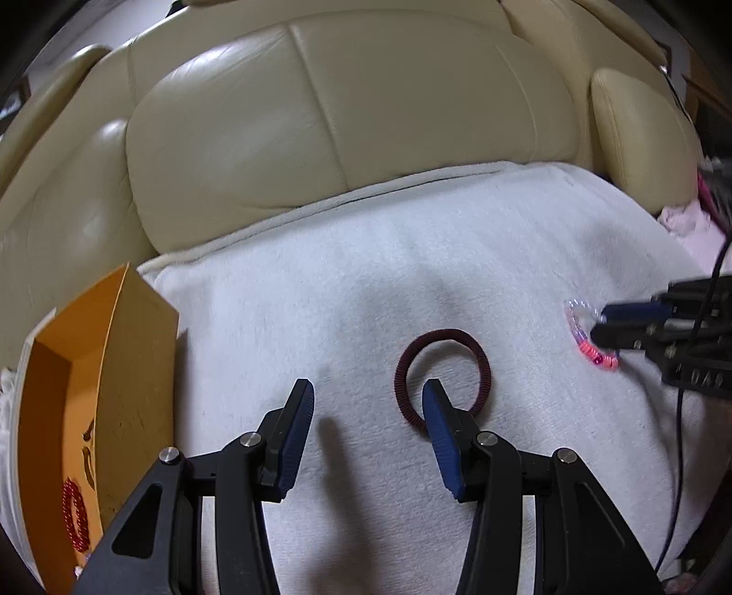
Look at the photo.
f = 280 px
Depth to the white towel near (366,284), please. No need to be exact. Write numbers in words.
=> eighteen centimetres
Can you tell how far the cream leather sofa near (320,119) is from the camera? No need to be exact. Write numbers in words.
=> twenty-two centimetres
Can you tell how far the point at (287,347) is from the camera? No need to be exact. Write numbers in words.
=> sixteen centimetres
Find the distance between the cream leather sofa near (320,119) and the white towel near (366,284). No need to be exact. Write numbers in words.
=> seventeen centimetres
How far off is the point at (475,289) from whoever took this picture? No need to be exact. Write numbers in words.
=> seventeen centimetres
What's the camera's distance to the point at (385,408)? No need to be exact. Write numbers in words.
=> thirteen centimetres
